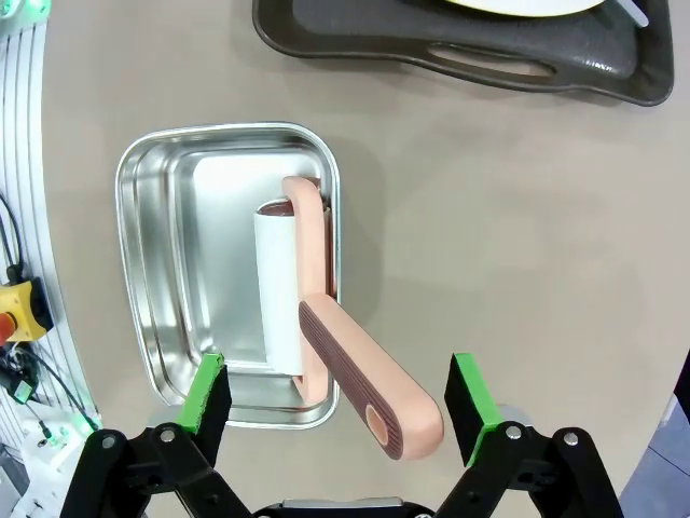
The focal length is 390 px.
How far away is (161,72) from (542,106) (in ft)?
0.85

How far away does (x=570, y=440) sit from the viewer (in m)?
0.08

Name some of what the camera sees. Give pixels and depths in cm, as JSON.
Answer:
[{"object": "pink-handled lint roller", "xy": [356, 378], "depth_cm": 13.5}, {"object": "small steel pan", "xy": [162, 269], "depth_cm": 24.6}]

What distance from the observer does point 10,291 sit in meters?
0.39

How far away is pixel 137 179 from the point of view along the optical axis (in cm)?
20.4

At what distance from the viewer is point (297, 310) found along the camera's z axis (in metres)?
0.21

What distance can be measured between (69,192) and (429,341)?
30.2cm

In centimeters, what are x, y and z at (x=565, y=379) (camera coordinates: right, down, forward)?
(18.5, 9.5, 28.5)

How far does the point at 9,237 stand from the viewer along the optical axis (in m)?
0.42

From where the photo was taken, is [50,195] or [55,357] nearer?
[50,195]

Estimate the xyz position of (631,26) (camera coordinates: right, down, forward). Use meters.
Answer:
(0.212, -0.178, 0.193)

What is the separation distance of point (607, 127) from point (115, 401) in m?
0.47

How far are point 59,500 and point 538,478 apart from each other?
64.7 centimetres

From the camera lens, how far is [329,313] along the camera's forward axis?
0.18m

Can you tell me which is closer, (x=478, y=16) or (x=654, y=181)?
(x=478, y=16)

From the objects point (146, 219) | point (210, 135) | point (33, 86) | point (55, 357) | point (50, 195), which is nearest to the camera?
point (210, 135)

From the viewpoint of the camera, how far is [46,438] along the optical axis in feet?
1.57

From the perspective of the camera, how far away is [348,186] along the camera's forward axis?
24.5cm
